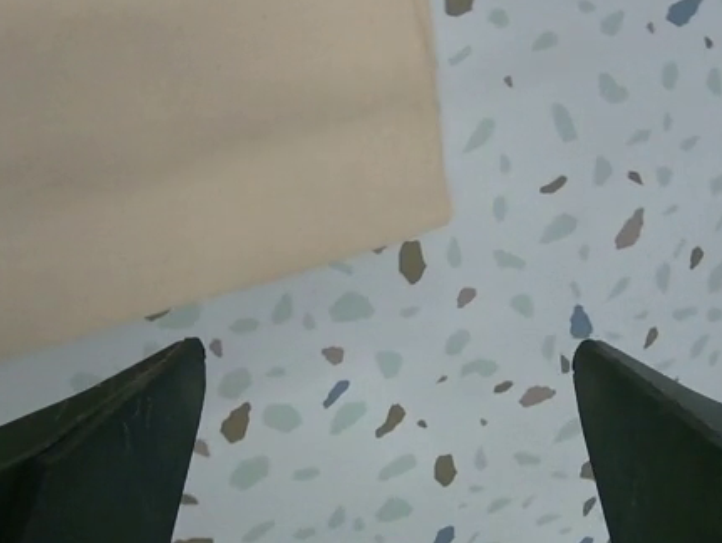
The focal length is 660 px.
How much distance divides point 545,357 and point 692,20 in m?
0.174

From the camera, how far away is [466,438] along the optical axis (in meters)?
0.334

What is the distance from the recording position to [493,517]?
0.360 meters

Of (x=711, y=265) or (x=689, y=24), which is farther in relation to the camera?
(x=711, y=265)

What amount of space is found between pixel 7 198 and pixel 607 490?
214mm

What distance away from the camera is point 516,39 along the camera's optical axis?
0.272 meters

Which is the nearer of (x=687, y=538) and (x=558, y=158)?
(x=687, y=538)

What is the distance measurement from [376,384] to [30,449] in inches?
8.99

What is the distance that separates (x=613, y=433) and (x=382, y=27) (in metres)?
0.185

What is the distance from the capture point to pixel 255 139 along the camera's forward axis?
9.96 inches

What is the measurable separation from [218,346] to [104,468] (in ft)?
0.585

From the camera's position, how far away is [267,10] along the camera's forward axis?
0.239 metres

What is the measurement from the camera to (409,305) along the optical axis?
298 millimetres

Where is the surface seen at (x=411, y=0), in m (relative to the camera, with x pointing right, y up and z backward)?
(0.019, 0.104, -0.252)

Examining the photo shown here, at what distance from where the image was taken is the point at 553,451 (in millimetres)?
359

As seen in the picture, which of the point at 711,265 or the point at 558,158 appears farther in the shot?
the point at 711,265

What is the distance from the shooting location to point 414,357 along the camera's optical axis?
1.010ft

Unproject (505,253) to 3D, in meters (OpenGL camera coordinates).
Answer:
(0.067, 0.008, -0.305)

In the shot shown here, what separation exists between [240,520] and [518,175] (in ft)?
0.672

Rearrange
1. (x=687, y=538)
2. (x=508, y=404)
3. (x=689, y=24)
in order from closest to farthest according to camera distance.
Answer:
(x=687, y=538), (x=689, y=24), (x=508, y=404)

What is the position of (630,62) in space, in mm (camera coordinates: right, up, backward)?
(122, 94, -290)

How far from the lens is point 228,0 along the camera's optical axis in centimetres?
23.4

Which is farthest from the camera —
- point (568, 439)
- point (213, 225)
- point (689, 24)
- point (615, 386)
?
point (568, 439)
